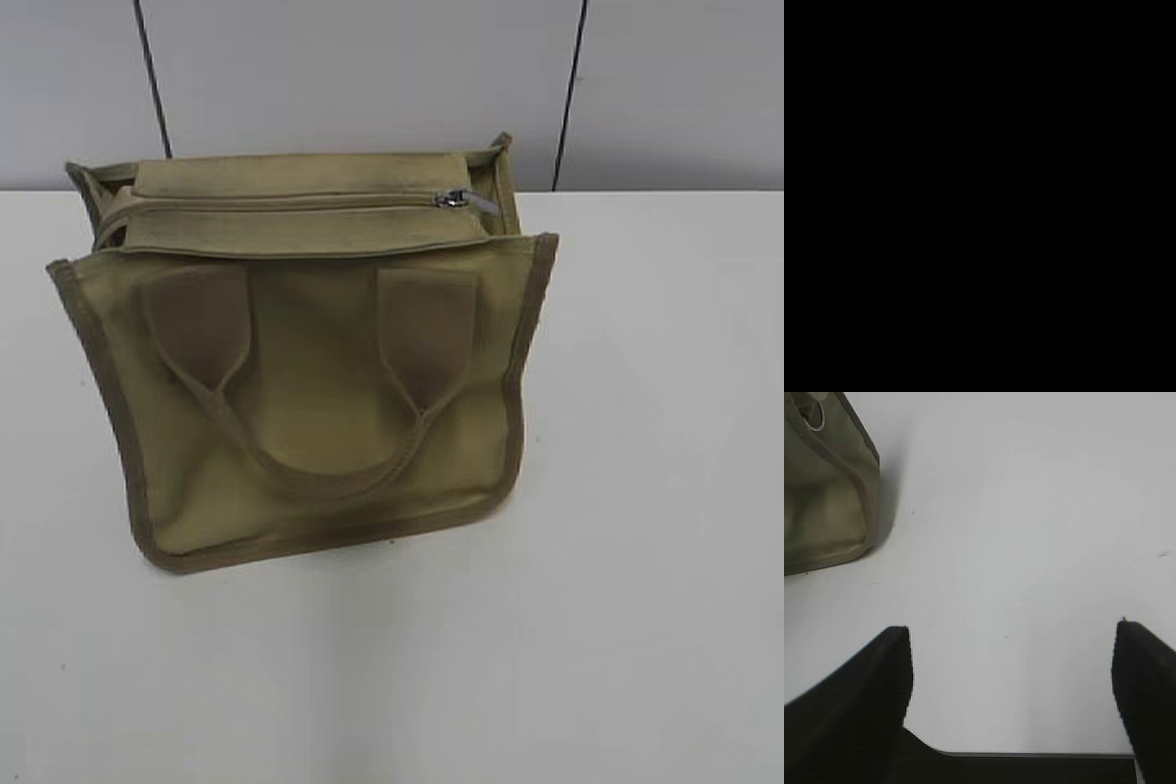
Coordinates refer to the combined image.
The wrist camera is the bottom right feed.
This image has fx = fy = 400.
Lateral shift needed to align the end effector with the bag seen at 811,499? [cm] Left by 19.2 centimetres
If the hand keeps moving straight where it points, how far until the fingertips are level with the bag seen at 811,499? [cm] 29.6 centimetres
